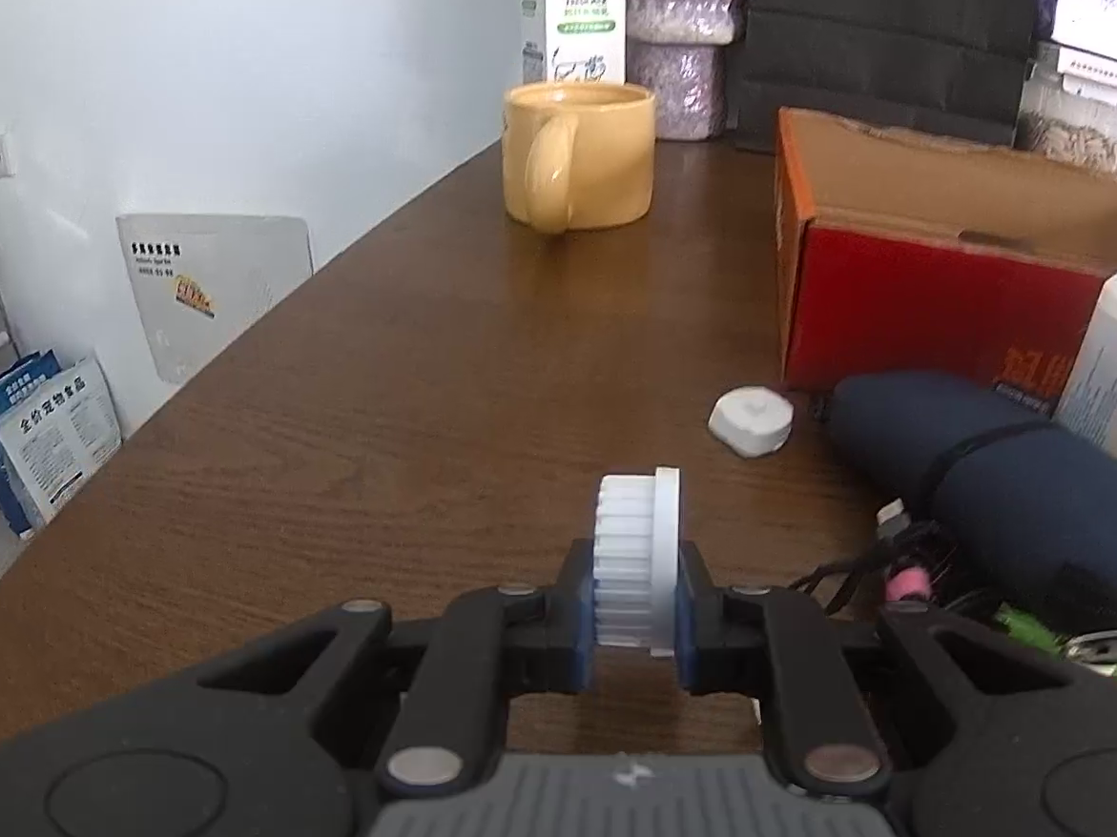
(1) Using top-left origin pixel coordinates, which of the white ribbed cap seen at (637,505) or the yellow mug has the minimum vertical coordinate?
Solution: The yellow mug.
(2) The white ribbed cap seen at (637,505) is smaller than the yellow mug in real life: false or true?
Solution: True.
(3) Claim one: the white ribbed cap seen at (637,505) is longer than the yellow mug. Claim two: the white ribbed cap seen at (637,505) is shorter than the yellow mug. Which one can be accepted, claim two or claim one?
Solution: Claim two.
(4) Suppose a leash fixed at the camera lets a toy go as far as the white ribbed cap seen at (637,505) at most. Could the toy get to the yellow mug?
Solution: No.
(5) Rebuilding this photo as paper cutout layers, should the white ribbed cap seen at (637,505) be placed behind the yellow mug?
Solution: No.
